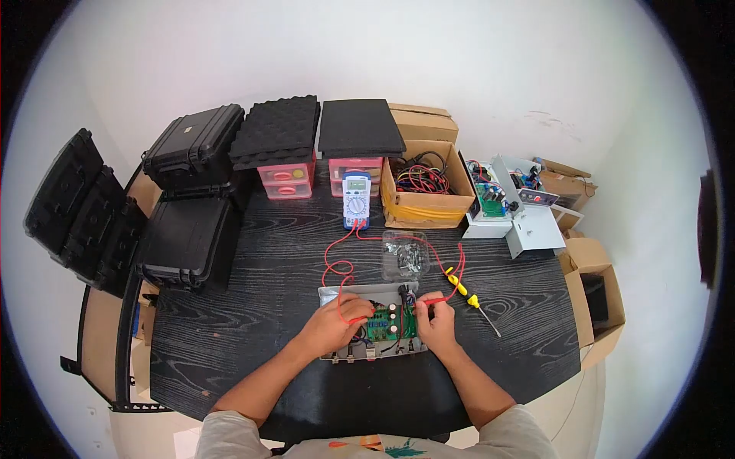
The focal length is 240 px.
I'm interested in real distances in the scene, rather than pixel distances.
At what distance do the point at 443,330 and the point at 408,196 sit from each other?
285 millimetres

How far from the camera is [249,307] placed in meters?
0.47

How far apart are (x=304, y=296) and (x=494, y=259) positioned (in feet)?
1.61

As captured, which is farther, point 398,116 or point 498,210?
point 398,116

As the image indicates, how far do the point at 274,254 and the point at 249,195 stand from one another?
21.3 cm

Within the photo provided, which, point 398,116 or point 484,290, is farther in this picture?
point 398,116

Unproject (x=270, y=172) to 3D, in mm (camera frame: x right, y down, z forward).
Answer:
(-233, -150, 582)

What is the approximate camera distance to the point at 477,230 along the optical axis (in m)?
0.55

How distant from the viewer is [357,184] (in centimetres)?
55.7

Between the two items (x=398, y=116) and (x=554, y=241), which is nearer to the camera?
(x=554, y=241)

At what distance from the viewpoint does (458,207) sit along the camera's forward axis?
51.5 cm

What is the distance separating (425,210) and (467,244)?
0.16 m

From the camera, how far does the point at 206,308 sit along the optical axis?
456 mm

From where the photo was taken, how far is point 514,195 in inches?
20.91

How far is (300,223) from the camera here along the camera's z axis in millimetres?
605

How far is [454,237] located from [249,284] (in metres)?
0.53

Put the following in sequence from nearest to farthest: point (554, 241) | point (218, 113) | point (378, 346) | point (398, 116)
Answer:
point (378, 346) → point (218, 113) → point (554, 241) → point (398, 116)

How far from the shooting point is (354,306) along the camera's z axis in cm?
39.9

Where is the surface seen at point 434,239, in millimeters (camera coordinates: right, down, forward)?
(195, 25, 578)

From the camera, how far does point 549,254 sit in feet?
1.84

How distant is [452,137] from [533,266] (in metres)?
0.61

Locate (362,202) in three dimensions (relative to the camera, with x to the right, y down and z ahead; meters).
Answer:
(0.012, -0.064, 0.561)

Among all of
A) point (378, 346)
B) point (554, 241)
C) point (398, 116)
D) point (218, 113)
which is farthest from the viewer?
point (398, 116)
